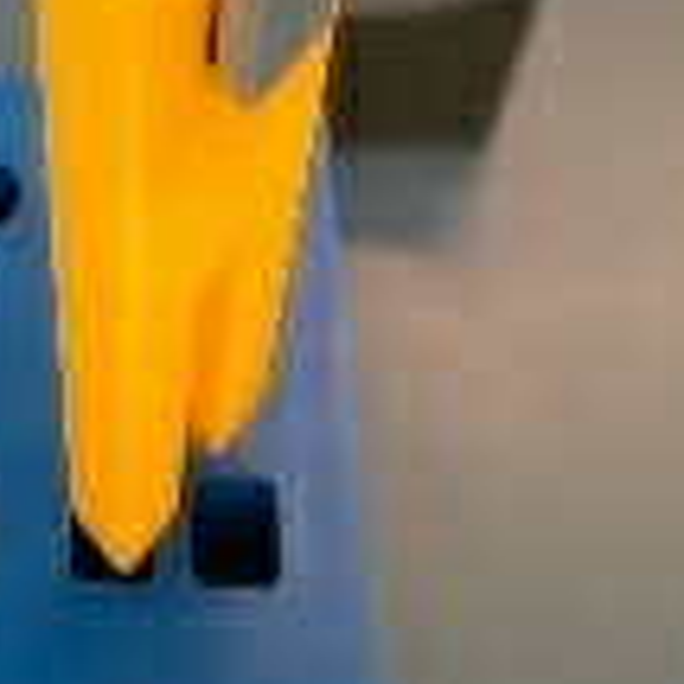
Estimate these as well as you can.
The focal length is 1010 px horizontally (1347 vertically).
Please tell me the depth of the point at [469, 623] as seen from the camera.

~32.9 cm.

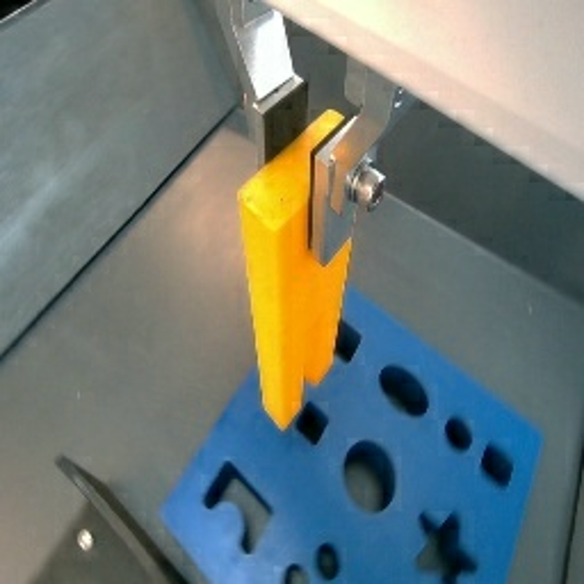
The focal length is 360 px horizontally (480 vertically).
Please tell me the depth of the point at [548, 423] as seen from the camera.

~35.1 cm.

